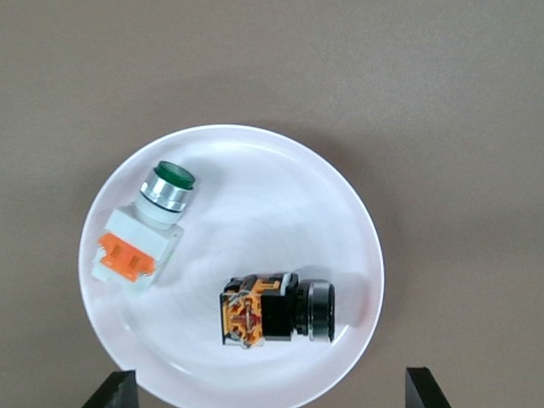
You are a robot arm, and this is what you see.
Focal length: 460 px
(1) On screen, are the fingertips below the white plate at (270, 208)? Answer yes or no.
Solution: Yes.
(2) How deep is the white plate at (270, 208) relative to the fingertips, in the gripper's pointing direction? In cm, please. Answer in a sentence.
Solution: Looking down the gripper's axis, the fingertips are behind the white plate at (270, 208) by 12.5 cm.
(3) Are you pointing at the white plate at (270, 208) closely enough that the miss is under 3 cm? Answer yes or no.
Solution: No
